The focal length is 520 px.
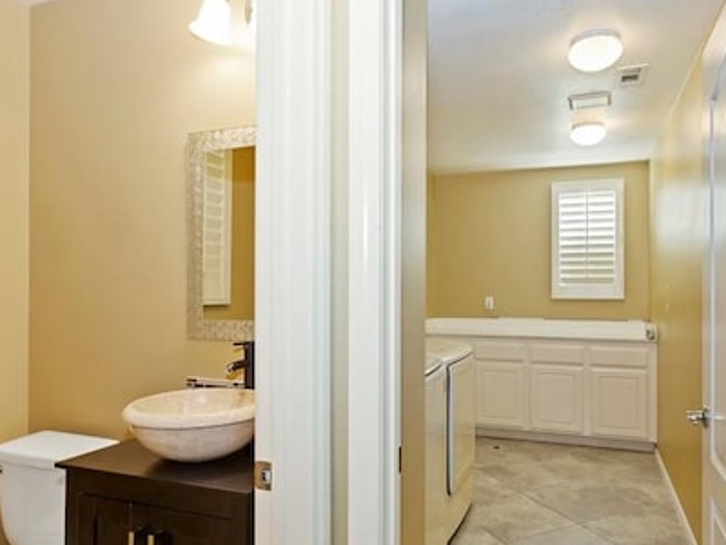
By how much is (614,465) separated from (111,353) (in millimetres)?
3441

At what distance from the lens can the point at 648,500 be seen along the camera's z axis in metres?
2.98

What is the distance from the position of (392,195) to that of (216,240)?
3.24ft

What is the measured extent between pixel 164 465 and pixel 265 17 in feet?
3.38

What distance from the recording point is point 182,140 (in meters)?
1.91

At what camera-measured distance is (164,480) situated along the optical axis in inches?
46.4

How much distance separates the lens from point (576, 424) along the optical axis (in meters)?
4.07

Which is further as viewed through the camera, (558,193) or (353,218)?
(558,193)

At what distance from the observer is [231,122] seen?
6.06ft

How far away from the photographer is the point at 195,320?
184 cm

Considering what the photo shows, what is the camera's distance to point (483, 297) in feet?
16.2

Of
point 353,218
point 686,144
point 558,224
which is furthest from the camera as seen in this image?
point 558,224

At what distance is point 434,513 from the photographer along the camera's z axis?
202 centimetres

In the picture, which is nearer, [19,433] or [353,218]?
[353,218]

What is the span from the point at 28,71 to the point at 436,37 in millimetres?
1647

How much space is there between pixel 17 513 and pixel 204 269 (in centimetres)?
105

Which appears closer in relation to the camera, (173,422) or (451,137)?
(173,422)

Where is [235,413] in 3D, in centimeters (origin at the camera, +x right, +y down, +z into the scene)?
(-30, 34, 124)

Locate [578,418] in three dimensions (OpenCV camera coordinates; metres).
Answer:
(1.77, 1.20, 4.06)

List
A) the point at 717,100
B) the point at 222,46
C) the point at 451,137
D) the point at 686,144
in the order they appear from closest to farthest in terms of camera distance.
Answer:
the point at 717,100, the point at 222,46, the point at 686,144, the point at 451,137

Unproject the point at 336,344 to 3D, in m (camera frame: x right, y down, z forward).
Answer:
(-0.05, 0.15, 1.04)

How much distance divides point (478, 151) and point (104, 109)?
9.25 feet

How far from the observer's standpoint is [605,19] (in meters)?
2.09
